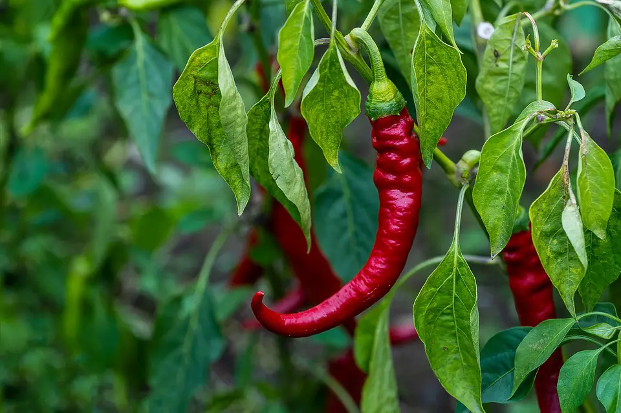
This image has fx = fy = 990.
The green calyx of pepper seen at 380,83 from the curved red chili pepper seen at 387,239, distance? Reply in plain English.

Best guess: 2.9 in.

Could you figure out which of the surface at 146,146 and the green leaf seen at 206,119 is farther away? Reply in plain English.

The more distant is the surface at 146,146.

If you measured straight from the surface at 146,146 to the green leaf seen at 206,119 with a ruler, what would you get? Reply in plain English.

Estimated: 6.3 in.

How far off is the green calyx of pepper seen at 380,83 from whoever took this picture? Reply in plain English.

Close to 17.6 in.

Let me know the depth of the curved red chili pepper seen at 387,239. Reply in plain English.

Depth: 18.4 in.

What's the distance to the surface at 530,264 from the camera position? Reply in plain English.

Roughly 19.3 in.

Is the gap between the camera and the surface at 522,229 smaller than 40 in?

yep

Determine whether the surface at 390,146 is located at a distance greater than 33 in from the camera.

nope

